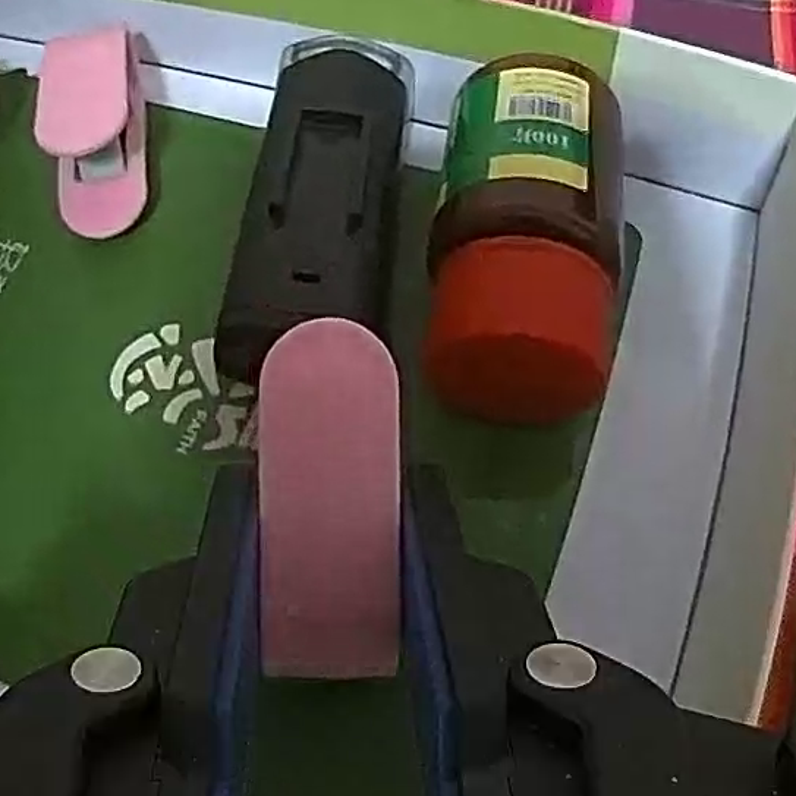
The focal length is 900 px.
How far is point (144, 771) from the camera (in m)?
0.069
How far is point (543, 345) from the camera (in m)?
0.121
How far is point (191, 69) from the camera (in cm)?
19.1
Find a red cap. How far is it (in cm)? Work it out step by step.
Location: (516, 346)
Edge pixels: (429, 316), (615, 345)
Size in pixels = √((615 - 429)² + (345 - 316)²) = 188 px
Physical size ≈ 2.7 cm
Depth = focal length · physical size / size in pixels = 900 · 2.7 / 188 = 12.9 cm
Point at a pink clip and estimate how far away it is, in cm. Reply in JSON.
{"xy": [85, 107], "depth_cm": 16.0}
